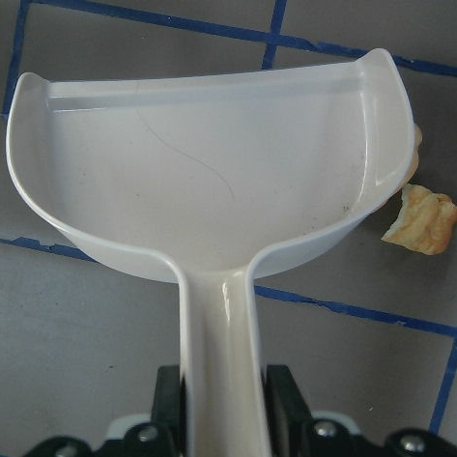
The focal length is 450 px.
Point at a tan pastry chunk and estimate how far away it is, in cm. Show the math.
Position in the image: (422, 229)
Endpoints: (411, 250), (432, 193)
Apparent size = sqrt((432 - 411)^2 + (250 - 193)^2) = 61 px
Physical size ≈ 6.0 cm
Distance = focal length * physical size / apparent size = 450 * 6.0 / 61 = 44.3 cm
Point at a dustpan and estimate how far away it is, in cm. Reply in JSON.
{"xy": [208, 184], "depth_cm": 23.1}
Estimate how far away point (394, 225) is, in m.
0.46
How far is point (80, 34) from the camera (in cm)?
46.5
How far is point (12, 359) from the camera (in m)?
0.46
